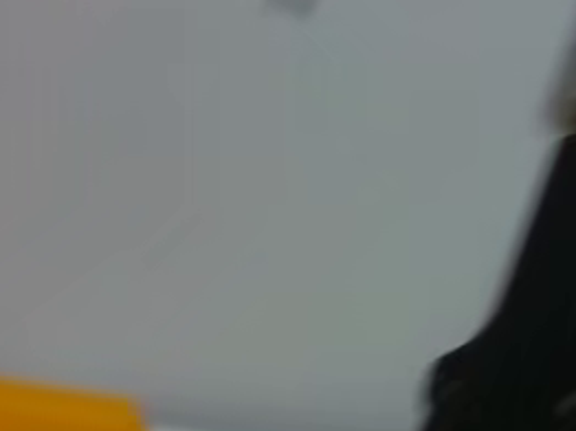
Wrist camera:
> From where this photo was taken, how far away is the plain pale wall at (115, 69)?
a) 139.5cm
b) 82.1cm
b
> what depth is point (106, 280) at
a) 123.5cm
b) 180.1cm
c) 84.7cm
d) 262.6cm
c
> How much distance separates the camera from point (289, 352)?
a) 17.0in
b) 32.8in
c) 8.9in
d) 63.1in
b
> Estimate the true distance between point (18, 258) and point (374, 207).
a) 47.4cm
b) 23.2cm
b
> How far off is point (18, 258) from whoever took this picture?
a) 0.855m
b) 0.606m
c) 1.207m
a
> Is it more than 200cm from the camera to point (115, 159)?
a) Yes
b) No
b
